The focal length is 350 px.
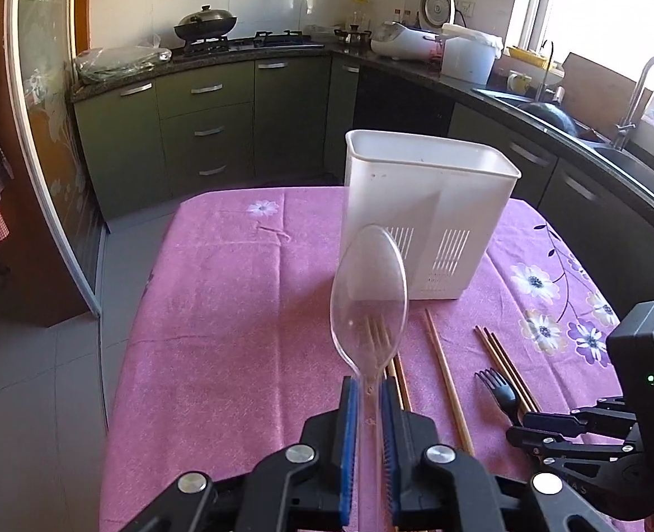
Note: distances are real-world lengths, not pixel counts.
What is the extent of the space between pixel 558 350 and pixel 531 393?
7.8 centimetres

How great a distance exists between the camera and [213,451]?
0.741 feet

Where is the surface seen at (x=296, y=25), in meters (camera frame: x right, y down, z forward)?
(-0.240, -1.522, 1.785)

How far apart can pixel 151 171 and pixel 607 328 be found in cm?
181.9

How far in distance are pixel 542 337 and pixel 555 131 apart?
0.70m

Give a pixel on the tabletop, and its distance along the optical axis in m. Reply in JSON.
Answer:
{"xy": [214, 318], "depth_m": 0.324}

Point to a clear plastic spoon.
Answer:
[369, 295]

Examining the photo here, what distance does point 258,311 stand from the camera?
33.4cm

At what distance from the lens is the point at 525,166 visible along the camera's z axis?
786 millimetres

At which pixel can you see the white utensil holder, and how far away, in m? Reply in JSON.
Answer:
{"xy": [427, 206], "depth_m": 0.265}

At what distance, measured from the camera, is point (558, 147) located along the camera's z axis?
66.8 centimetres

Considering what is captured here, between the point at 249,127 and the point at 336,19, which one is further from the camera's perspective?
the point at 336,19

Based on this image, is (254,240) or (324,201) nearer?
(254,240)

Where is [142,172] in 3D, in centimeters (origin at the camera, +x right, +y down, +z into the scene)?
(-92.6, -48.5, 150.8)

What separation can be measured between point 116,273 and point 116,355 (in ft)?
1.55

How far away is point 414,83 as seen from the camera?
3.585ft

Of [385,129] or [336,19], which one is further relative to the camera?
[336,19]

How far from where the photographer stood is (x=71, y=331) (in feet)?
3.72

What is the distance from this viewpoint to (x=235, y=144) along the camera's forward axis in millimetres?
1665

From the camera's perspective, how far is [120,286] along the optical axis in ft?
4.37
